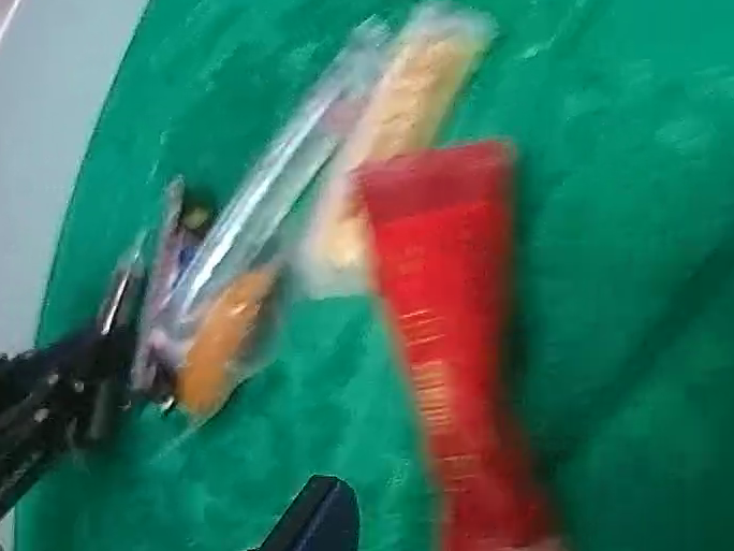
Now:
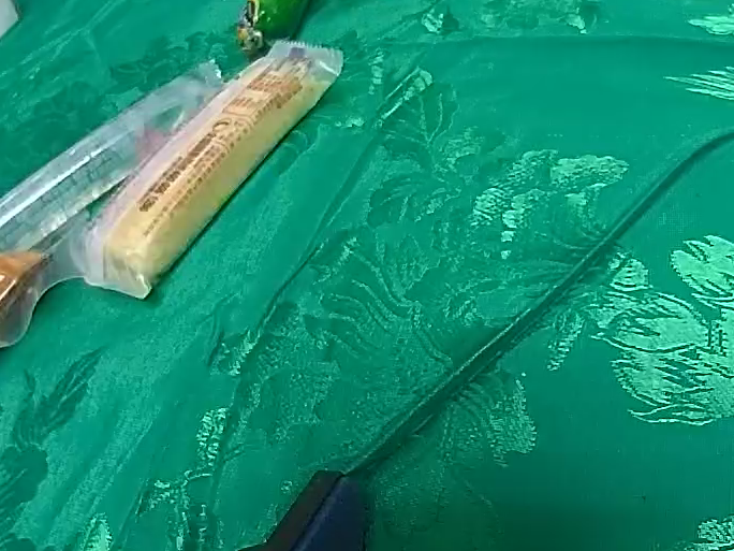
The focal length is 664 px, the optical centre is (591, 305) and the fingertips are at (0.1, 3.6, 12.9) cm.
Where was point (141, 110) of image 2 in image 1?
[319, 96]
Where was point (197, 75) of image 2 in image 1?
[362, 43]
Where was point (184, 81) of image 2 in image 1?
[350, 53]
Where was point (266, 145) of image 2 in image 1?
[448, 109]
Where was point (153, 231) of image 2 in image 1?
[362, 235]
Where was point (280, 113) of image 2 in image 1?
[449, 85]
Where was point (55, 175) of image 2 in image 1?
[264, 178]
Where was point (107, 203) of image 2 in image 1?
[316, 197]
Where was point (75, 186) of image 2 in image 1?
[285, 184]
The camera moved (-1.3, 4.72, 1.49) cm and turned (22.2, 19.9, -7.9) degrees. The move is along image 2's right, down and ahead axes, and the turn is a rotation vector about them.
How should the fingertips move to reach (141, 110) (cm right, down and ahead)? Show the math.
Same point in image 1: (319, 96)
Lens distortion: too large to triangulate
Depth by eye ≈ 18.1 cm
Right of the camera ≈ -15.3 cm
Down from the camera ≈ -6.6 cm
Offset = (right, down, depth) - fingertips = (-15.3, -6.6, 18.1) - (0.1, 3.6, 12.9) = (-15.4, -10.2, 5.2) cm
If I closed now, would that point be between the fingertips? no
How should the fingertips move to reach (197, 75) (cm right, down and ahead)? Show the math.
Same point in image 1: (362, 43)
Lens distortion: large, but it has little effect on this depth
Without the rotation = (362, 43) rotated by (-22.2, -19.9, 7.9) degrees = (119, 244)
Shift in y = 244 - 75 = 169 px
Pixels from centre = 244 - 305 = -61 px
Depth = (focal length · move down - pixels from centre · move ahead) / shift = (664 · 4.72 - (-61) · 1.49) / 169 = (3134.08 - (-90.89)) / 169 = 3224.97 / 169 = 19.1 cm
Right of the camera ≈ -13.6 cm
Down from the camera ≈ -8.0 cm
Offset = (right, down, depth) - fingertips = (-13.6, -8.0, 19.1) - (0.1, 3.6, 12.9) = (-13.7, -11.6, 6.2) cm
If I closed now, would that point be between the fingertips? no
